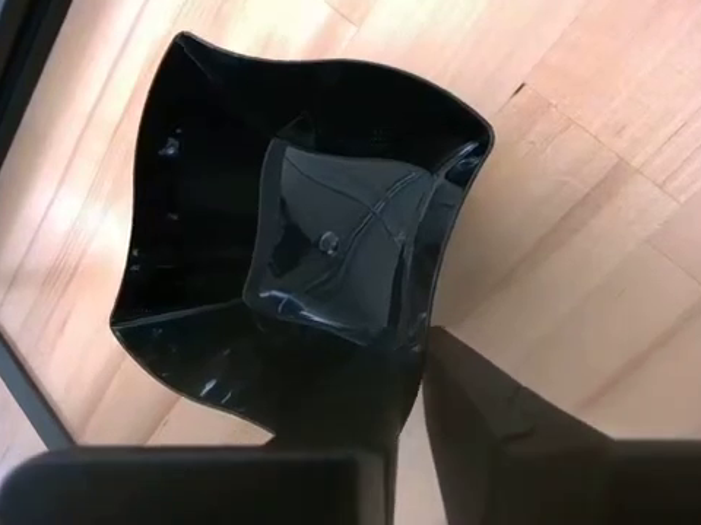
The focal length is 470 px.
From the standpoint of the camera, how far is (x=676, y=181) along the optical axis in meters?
0.100

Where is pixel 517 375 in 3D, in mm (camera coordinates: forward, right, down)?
(120, 43, 29)

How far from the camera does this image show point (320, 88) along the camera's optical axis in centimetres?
11.1

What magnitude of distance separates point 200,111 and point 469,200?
7.4 cm

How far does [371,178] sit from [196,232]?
5.3cm

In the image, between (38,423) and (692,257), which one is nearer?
(692,257)

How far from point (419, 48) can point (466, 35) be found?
0.012 metres

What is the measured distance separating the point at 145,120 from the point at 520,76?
0.094m

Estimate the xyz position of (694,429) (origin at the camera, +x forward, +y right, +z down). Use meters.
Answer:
(0.102, 0.077, 0.038)

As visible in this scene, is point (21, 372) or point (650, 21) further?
point (21, 372)

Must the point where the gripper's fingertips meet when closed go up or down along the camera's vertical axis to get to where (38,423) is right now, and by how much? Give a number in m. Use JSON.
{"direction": "down", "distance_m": 0.053}

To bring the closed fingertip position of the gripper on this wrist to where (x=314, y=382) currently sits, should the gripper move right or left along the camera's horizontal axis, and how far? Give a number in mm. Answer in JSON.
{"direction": "left", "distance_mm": 24}

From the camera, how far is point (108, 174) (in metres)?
0.182

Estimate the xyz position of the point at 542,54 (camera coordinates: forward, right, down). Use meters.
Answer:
(0.110, 0.046, -0.049)

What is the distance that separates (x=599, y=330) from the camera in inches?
4.32

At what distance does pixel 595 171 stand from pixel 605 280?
1.01 inches

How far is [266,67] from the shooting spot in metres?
0.110

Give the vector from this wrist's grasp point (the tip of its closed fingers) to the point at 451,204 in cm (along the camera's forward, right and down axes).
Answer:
(1.2, 1.2, -3.4)

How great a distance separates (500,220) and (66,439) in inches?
7.89

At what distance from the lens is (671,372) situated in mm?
103

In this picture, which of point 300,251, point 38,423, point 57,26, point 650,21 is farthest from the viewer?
point 38,423

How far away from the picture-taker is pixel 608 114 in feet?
0.344

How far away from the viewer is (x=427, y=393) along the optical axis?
0.100 metres

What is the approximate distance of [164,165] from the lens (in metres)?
0.128

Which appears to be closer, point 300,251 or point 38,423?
point 300,251

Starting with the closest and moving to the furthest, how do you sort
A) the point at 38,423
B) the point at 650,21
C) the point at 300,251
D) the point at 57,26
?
1. the point at 650,21
2. the point at 300,251
3. the point at 57,26
4. the point at 38,423

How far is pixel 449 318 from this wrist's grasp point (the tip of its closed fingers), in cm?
2.2
